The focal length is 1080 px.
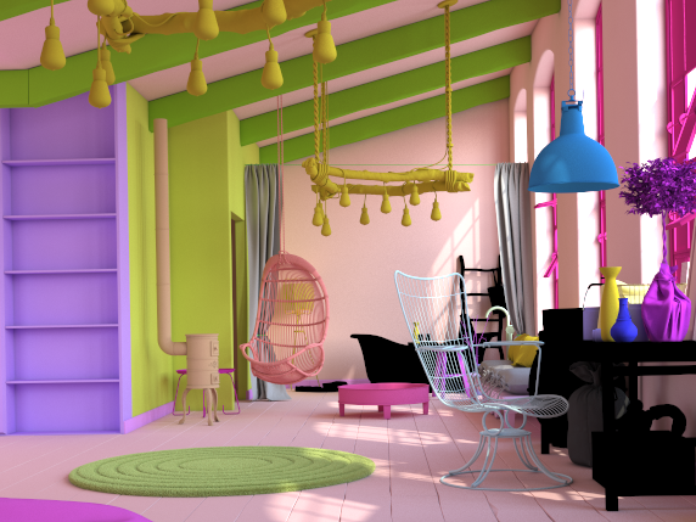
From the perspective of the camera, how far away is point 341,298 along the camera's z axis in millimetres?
14546

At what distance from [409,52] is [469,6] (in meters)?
0.72

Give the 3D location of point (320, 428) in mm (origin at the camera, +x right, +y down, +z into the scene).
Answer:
(-236, 1446, 9228)

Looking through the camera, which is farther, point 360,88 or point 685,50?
point 360,88

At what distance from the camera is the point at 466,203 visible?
1456cm

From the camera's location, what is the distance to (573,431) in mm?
6743

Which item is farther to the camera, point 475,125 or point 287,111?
point 475,125

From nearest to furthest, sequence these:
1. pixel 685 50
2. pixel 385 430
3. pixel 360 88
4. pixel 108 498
pixel 108 498, pixel 685 50, pixel 385 430, pixel 360 88

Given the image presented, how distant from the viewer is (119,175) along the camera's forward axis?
30.3 feet

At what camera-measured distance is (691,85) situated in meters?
7.38

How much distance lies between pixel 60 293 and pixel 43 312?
22 centimetres

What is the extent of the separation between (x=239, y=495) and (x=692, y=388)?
8.61ft

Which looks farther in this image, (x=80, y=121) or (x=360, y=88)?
(x=360, y=88)

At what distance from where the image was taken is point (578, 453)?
6.68 m

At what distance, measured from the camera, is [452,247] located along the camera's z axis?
47.7 feet

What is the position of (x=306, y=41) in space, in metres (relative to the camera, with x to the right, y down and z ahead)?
(-0.39, -2.00, 10.00)

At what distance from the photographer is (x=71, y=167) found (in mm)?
9452

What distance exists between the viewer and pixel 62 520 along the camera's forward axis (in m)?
3.02

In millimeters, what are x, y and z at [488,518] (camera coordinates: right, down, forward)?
(664, 1219, 5051)

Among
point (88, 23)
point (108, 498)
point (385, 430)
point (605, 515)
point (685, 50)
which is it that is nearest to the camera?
point (605, 515)

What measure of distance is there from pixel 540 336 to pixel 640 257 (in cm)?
87

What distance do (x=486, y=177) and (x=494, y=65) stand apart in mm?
2421

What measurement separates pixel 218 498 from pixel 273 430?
345 centimetres
